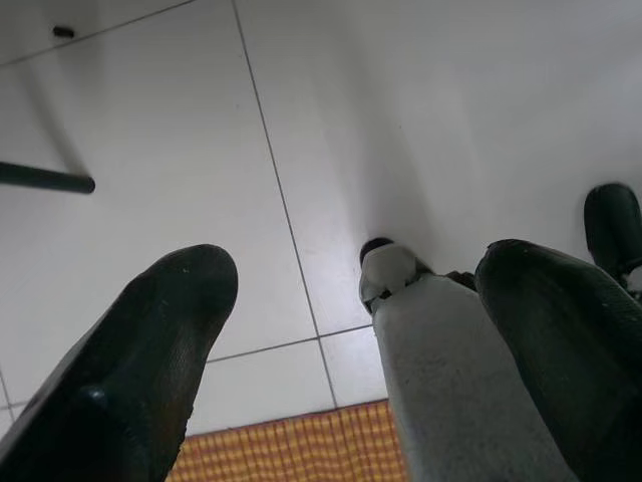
1. Estimate the distance between the camera and the surface at (265, 154). Answer in millimetres. Use a full sentence.
From where the picture was taken, the surface at (265, 154) is about 610 mm away.
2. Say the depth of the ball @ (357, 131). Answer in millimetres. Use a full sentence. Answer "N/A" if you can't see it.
N/A
3. Quick one: depth of the pale tiled floor @ (421, 111)? Answer in millimetres. Use a full sentence. Answer "N/A" if you can't see it.
The pale tiled floor @ (421, 111) appears at a camera distance of 586 mm.
